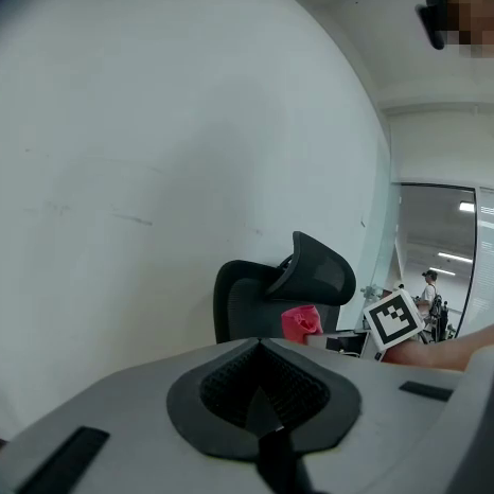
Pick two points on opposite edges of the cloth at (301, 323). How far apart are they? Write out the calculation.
Real size ≈ 7.2 cm
Edge pixels: (282, 328), (320, 320)
Size in the image = sqrt((320 - 282)^2 + (328 - 320)^2) = 39 px
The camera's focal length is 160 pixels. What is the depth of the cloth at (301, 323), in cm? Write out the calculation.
Distance from the camera = focal length * real size / size in the image = 160 * 7.2 / 39 = 29.5 cm
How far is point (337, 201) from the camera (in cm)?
66.3
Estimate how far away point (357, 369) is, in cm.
6.1
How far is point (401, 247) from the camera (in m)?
3.407
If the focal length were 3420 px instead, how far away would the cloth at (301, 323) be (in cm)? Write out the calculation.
Distance from the camera = focal length * real size / size in the image = 3420 * 7.2 / 39 = 631.4 cm
